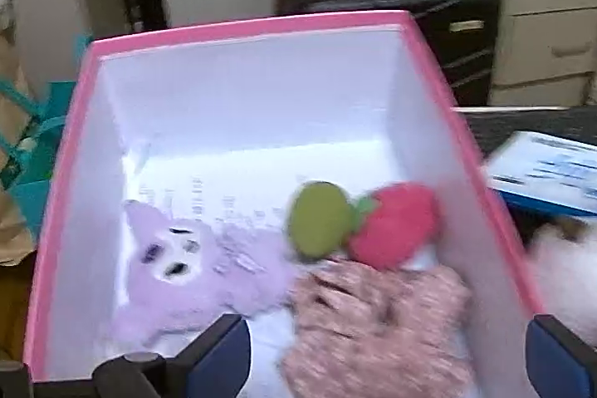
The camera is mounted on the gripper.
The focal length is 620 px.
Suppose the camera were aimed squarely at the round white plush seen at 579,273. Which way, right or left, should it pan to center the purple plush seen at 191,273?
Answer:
left
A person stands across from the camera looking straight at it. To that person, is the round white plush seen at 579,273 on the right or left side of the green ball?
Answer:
left
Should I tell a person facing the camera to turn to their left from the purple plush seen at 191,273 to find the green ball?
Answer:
yes
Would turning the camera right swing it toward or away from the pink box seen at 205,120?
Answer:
away from
